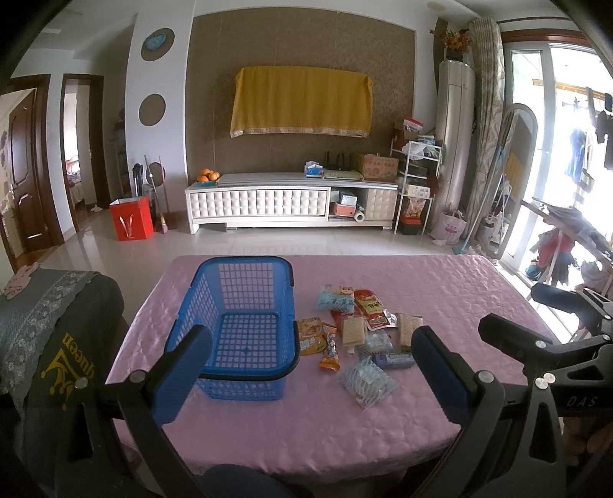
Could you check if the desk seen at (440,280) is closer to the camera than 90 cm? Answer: yes
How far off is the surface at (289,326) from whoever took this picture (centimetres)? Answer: 31.0 cm
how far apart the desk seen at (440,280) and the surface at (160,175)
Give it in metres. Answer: 2.208 m
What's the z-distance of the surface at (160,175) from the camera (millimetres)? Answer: 1714 mm
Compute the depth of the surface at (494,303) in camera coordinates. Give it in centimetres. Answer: 52.3 cm
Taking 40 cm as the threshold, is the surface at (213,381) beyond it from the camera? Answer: no
